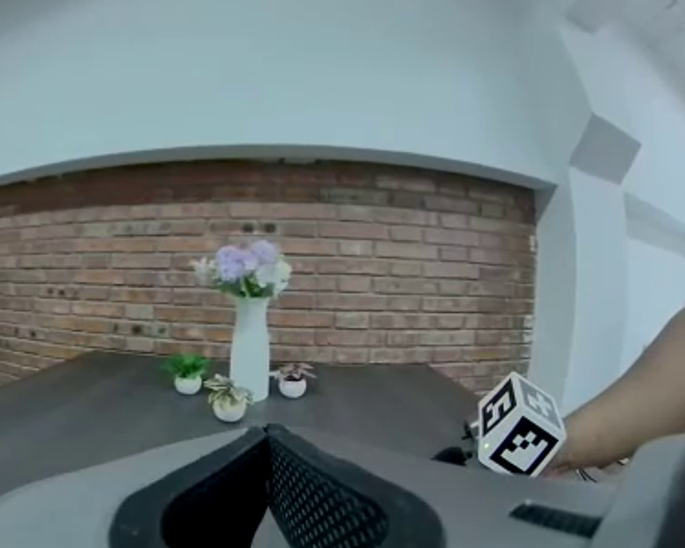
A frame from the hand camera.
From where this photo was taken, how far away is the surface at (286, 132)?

74.5 centimetres

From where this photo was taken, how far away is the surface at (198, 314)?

79.4 centimetres

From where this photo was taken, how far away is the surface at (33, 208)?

63.3 centimetres

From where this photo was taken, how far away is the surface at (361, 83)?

80.6 centimetres

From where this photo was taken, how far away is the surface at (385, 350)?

93.6 centimetres

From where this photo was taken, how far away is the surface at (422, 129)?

84.6 centimetres

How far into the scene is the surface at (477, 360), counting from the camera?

102.2 centimetres

